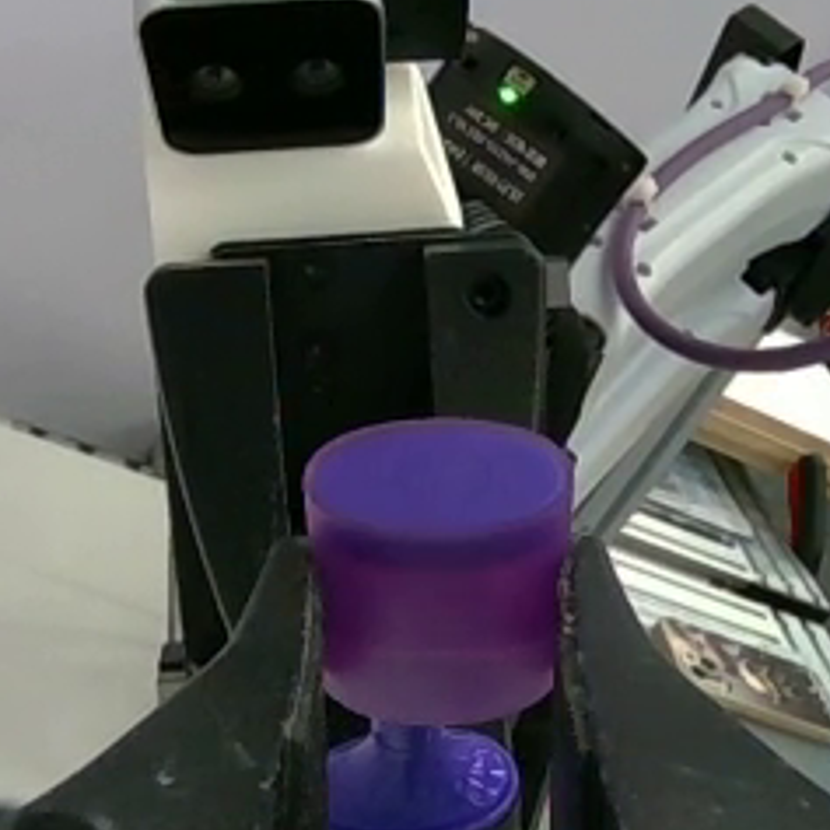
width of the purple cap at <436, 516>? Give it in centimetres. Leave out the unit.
2.3
